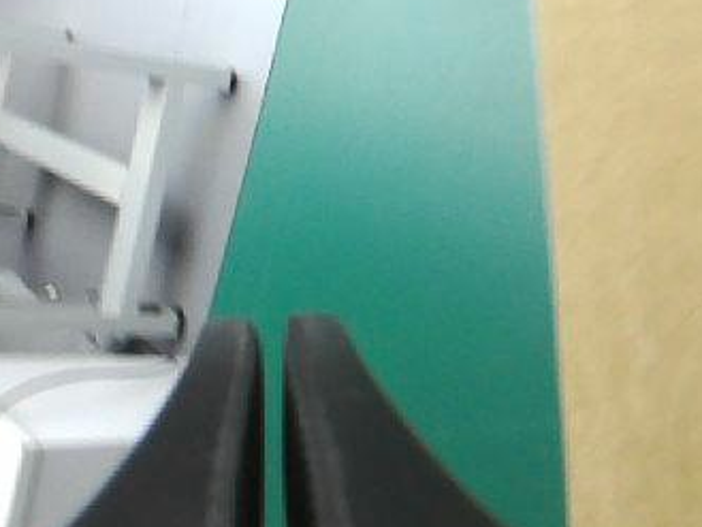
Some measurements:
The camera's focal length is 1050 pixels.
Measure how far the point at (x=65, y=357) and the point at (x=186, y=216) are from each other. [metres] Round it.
The actual distance between the point at (x=65, y=357) and the point at (x=186, y=216) is close to 0.6 m.
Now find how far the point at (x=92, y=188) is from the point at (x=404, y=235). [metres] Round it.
The straight-line distance between the point at (x=404, y=235) and the point at (x=92, y=188) is 2.2 m.
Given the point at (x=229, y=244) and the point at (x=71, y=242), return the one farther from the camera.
Looking at the point at (x=229, y=244) and the point at (x=71, y=242), the one further back is the point at (x=71, y=242).
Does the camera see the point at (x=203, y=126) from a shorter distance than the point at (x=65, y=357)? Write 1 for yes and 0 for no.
0
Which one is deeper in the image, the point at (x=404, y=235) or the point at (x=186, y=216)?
Checking the point at (x=186, y=216) against the point at (x=404, y=235), the farther from the camera turns out to be the point at (x=186, y=216).
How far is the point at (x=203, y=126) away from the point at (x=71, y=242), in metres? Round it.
The vector from the point at (x=203, y=126) to the point at (x=71, y=242) has a length of 0.7 m.
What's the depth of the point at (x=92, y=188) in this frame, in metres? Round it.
Along the camera's viewing axis, the point at (x=92, y=188) is 2.7 m out.
